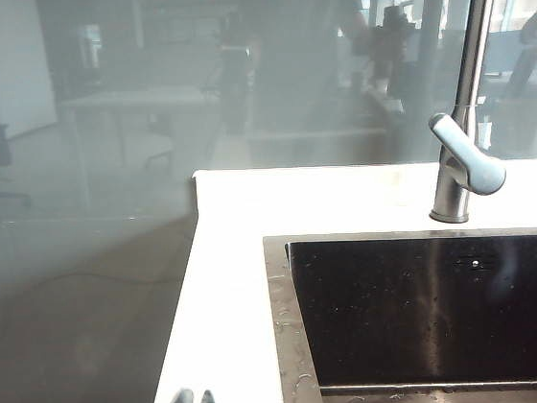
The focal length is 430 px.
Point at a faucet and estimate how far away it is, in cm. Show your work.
Position in the image: (467, 171)
Edges: (465, 34), (467, 220)
Size in the image = √((467 - 465)² + (220 - 34)²) = 186 px
Actual size ≈ 21.8 cm
Depth = focal length × actual size / size in the image = 430 × 21.8 / 186 = 50.4 cm
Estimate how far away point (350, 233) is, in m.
0.512
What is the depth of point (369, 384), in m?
0.532
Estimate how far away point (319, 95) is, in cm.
58.0
